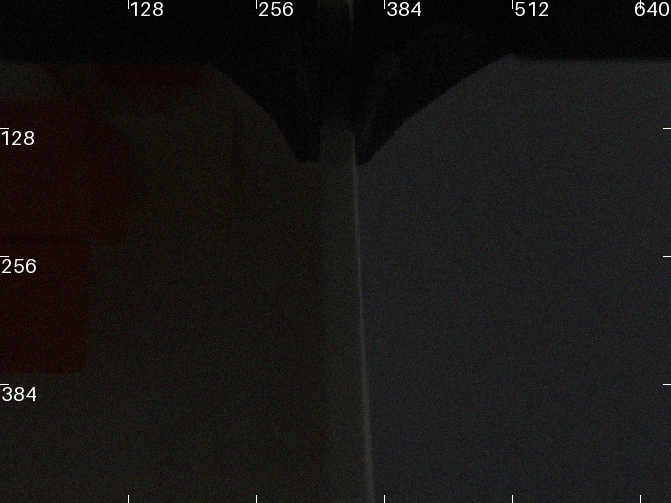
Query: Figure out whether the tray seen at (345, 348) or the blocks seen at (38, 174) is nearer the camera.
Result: the tray
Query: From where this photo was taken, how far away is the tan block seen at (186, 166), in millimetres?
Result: around 177 mm
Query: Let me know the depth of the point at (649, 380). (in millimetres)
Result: around 565 mm
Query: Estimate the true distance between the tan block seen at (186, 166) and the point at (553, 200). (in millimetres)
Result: around 486 mm
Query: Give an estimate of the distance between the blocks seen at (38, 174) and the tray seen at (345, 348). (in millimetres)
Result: around 106 mm
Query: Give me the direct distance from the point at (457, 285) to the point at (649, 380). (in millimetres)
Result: around 209 mm
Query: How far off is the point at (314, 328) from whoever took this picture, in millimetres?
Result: around 169 mm
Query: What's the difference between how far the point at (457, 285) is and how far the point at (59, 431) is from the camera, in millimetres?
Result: around 410 mm
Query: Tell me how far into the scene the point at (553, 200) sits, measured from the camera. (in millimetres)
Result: around 575 mm
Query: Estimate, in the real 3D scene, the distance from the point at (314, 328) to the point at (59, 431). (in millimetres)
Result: around 89 mm
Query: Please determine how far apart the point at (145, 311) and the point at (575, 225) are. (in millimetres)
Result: around 507 mm
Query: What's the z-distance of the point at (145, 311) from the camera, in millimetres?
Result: around 178 mm
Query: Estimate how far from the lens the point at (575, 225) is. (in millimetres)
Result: around 574 mm
